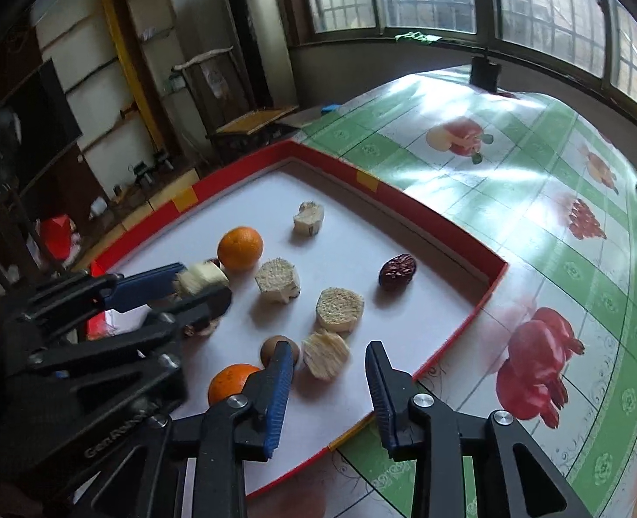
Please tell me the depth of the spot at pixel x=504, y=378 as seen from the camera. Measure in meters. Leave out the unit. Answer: 0.121
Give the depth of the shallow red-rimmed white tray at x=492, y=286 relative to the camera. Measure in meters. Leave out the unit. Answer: 0.133
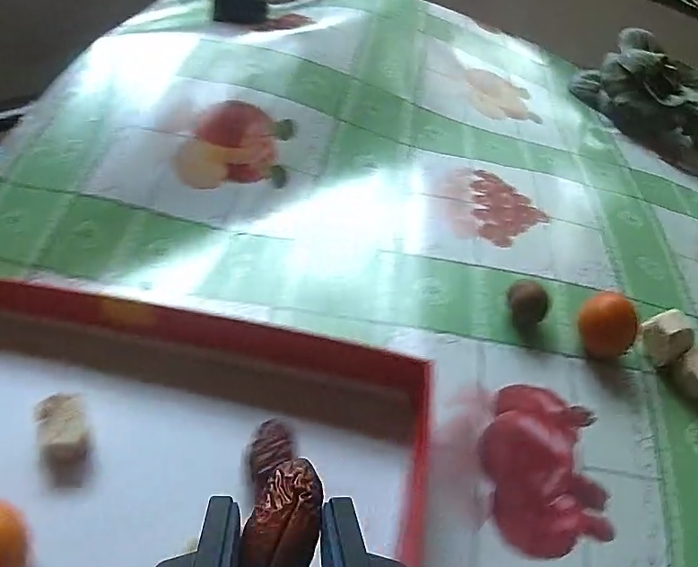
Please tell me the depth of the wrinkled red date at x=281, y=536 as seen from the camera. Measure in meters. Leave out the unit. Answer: 0.104
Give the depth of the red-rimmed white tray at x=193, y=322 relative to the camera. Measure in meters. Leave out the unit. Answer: 0.234
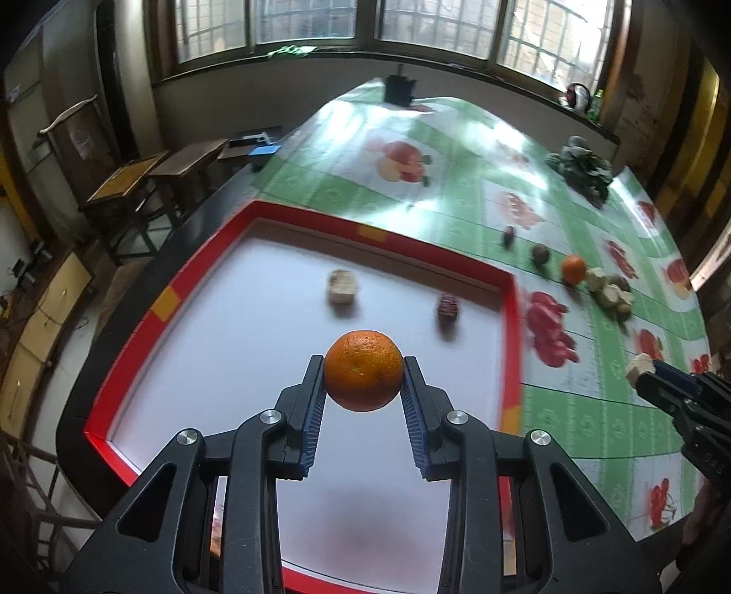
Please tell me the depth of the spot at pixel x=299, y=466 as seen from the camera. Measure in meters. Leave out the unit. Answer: 0.066
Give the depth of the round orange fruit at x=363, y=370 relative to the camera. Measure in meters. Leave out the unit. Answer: 0.101
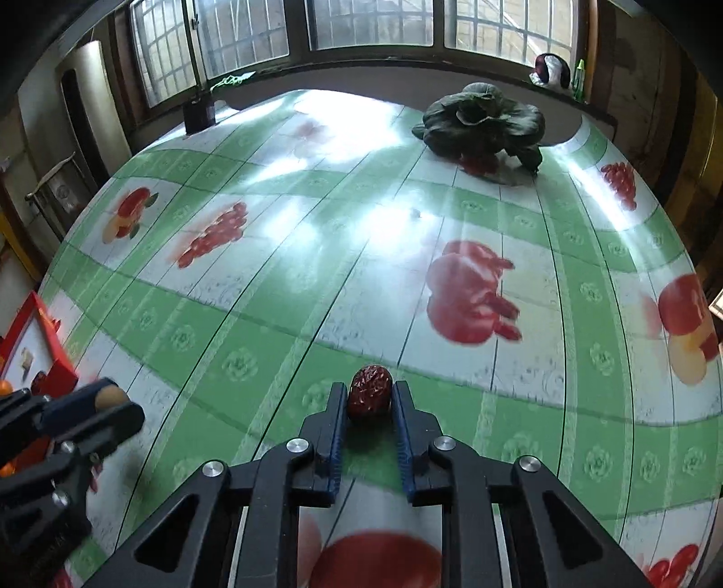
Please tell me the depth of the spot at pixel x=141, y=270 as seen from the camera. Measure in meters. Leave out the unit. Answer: 0.204
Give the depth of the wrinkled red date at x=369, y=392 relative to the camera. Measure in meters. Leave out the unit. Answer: 0.119
